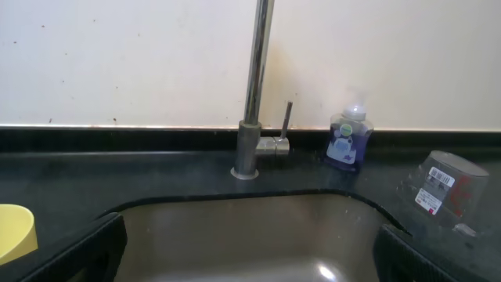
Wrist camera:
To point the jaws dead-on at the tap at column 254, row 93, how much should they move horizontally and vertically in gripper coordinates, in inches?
right by 0.1 in, then down by 1.7 in
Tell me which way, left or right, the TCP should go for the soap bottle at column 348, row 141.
right
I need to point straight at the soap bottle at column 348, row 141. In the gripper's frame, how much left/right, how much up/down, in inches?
right by 7.3 in, then down by 6.2 in
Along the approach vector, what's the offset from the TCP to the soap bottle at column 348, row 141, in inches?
14.4 in
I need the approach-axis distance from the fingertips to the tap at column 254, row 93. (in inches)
11.9 in
